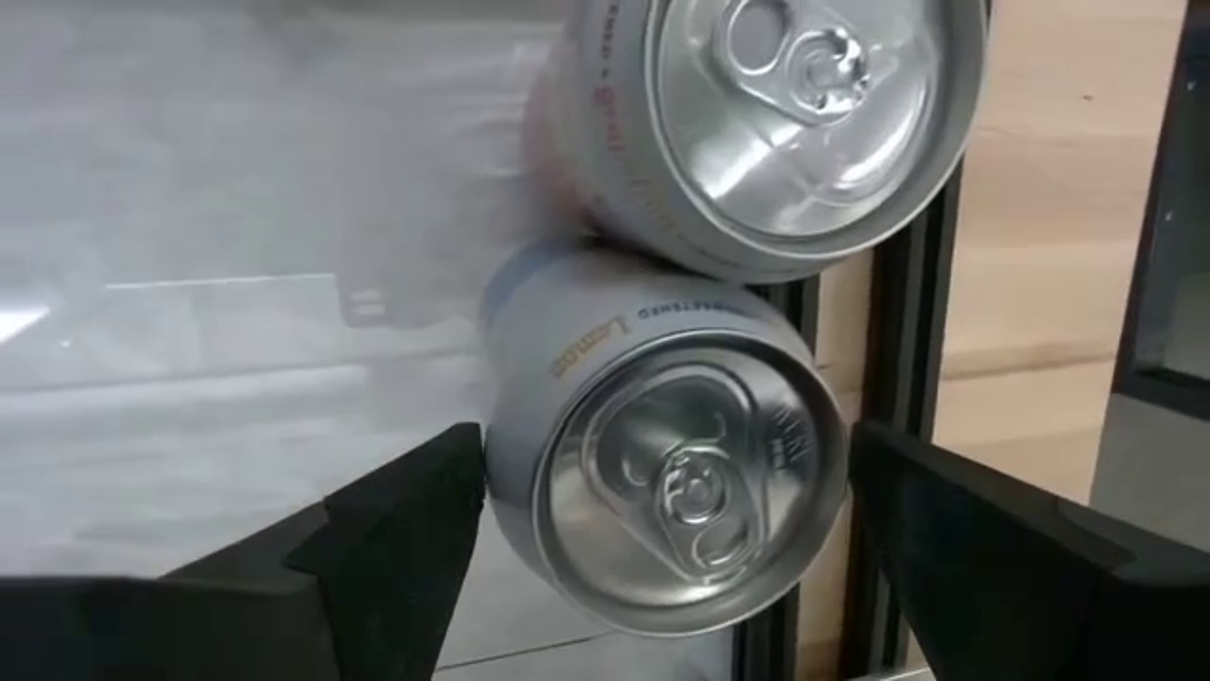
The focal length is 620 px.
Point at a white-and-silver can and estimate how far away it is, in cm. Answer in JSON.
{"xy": [670, 451], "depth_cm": 9.8}
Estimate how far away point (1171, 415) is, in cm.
116.7
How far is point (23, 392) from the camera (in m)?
0.185
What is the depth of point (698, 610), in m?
0.107
